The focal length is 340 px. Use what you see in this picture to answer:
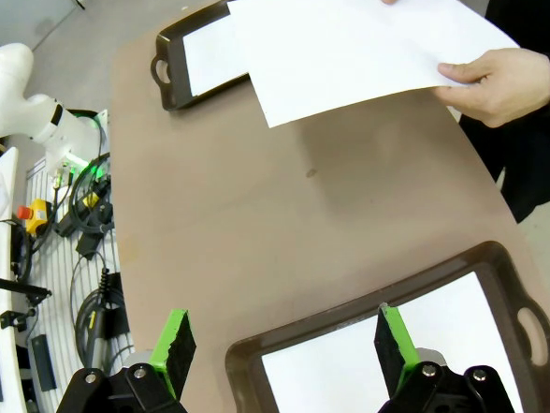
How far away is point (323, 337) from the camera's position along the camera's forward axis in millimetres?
375

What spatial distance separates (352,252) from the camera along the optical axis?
1.283 feet

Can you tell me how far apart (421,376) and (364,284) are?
0.296 metres

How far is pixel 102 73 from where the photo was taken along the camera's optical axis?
193.8cm

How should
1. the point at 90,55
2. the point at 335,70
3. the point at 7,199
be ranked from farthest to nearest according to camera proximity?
the point at 90,55 > the point at 7,199 > the point at 335,70

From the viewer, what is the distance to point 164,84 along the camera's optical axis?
1.882 ft

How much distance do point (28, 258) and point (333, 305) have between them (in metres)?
0.764

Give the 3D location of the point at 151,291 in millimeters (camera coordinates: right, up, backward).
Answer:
(-179, -122, -461)

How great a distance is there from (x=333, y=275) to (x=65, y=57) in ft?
9.933

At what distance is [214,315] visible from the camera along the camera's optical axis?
0.423 meters

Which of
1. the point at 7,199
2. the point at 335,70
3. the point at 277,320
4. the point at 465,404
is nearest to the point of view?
the point at 465,404

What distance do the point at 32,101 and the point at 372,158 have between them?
2.091 ft

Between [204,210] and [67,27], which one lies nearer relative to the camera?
[204,210]

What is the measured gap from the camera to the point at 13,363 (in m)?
0.556

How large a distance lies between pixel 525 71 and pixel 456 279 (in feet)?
0.766

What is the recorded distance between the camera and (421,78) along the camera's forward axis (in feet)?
0.899

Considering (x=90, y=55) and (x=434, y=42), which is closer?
(x=434, y=42)

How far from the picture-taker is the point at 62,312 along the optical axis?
0.635 metres

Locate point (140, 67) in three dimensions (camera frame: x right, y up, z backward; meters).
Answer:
(-0.285, 0.296, -0.649)

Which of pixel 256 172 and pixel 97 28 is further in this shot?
pixel 97 28

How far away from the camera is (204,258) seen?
45.3cm

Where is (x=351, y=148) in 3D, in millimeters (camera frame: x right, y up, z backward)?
(98, 75, -429)

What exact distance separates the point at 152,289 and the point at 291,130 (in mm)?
300
